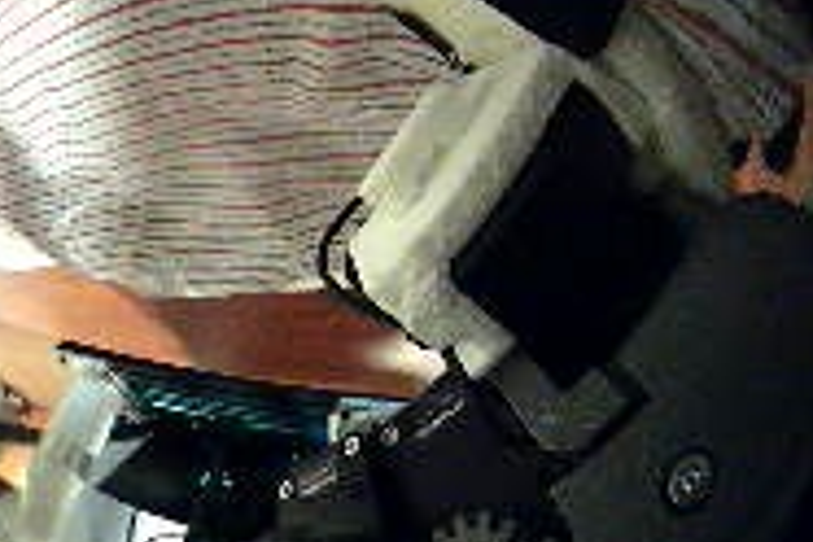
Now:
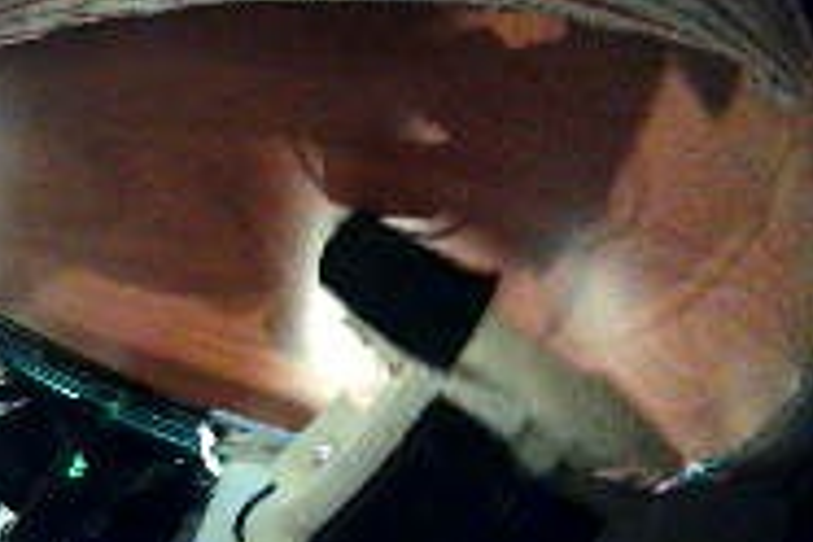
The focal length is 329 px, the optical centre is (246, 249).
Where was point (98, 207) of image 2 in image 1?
[319, 304]
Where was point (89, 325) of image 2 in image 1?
[291, 361]
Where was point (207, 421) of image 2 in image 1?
[336, 409]
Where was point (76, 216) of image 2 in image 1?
[302, 309]
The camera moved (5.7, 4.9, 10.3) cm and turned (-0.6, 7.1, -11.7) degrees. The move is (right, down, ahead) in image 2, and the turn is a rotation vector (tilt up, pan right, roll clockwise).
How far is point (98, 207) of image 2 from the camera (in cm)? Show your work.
Same point in image 1: (319, 304)
Lens distortion: small
With the camera's turn undone = (319, 304) rotated by (0.6, -7.1, 11.7) degrees = (265, 309)
Disparity in x = 265 - 98 = 167 px
Pixels from centre = 265 - 246 = 19 px
Depth = (focal length × move right - pixels from centre × move ahead) / disparity = (329 × 5.7 - 19 × 10.3) / 167 = (1875.3 - 195.7) / 167 = 1679.6 / 167 = 10.1 cm
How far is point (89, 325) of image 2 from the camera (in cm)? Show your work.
Same point in image 1: (291, 361)
Lens distortion: too large to triangulate
Depth ≈ 13.6 cm
